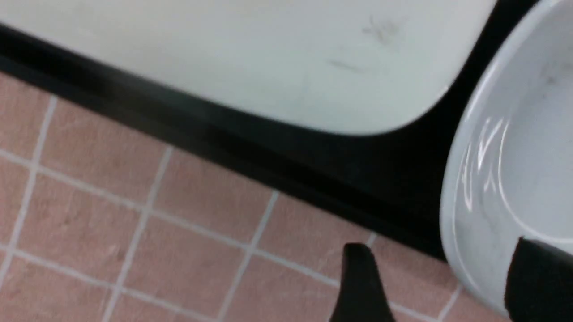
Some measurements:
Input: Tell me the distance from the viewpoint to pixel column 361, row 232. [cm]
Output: ~17.9 cm.
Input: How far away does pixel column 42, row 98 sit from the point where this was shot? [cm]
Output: ~15.7 cm.
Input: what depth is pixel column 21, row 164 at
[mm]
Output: ~165 mm.
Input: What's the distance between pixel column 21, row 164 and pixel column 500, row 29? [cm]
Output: ~19.7 cm.
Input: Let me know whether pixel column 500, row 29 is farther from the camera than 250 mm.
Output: No.
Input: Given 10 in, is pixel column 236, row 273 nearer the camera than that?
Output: Yes.
